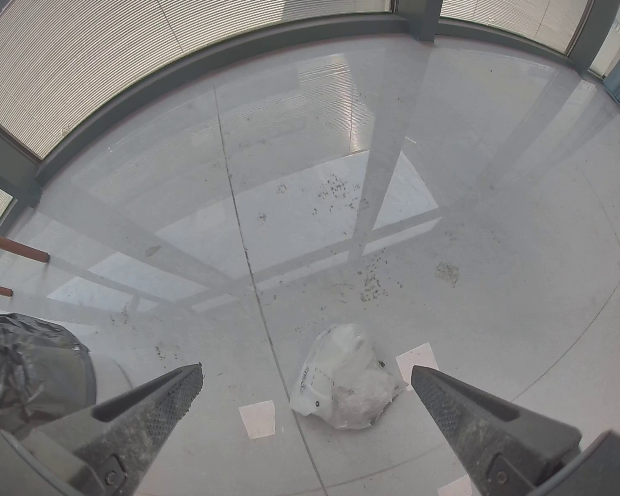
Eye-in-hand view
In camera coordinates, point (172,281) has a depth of 30.2 cm.
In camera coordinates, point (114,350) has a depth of 26.4 cm.
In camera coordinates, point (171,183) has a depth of 37.5 cm.
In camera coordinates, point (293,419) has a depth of 21.4 cm.
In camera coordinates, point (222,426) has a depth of 21.7 cm.
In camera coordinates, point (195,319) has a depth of 27.7 cm.
